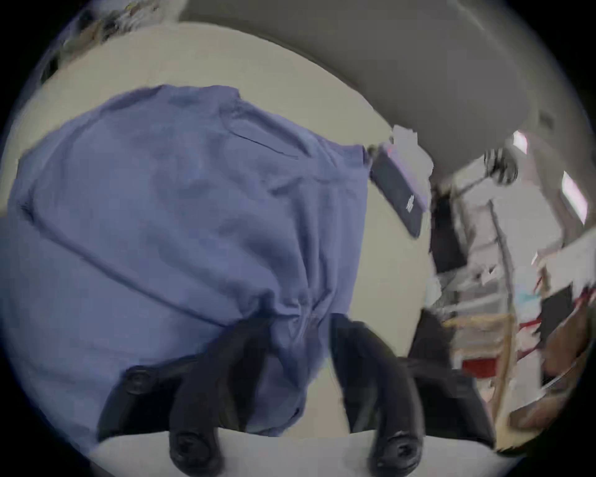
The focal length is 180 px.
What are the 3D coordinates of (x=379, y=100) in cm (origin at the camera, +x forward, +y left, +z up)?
(36.7, -23.3, 39.9)

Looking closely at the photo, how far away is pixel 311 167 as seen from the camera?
0.431ft

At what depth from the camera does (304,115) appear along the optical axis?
7.87 inches

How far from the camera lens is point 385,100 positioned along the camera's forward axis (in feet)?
1.175

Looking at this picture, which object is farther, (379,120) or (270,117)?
(379,120)

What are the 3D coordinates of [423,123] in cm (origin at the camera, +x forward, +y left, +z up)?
(34.4, -35.5, 32.8)

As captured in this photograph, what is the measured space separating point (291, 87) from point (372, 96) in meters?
0.330

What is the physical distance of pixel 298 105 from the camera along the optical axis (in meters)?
0.201

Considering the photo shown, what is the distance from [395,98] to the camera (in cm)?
33.9

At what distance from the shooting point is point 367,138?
26.9 centimetres

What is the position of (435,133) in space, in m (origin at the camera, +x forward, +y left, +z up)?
(0.344, -0.393, 0.303)

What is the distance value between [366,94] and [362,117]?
0.196 metres

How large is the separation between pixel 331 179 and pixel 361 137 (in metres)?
0.188

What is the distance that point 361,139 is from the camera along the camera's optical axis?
256mm

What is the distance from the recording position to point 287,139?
0.130 m

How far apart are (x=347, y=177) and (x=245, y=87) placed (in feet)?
0.578

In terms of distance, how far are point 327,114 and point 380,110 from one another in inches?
12.14

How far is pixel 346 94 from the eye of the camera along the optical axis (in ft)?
0.982
